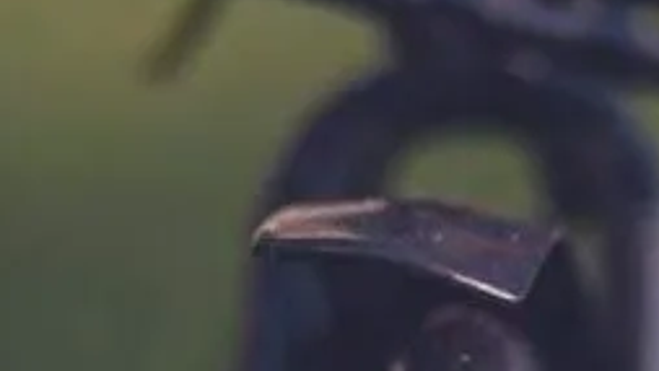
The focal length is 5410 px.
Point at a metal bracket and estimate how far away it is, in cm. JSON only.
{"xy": [421, 245], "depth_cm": 21.0}
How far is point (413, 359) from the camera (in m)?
0.21
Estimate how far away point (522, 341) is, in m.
0.21
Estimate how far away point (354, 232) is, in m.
0.21
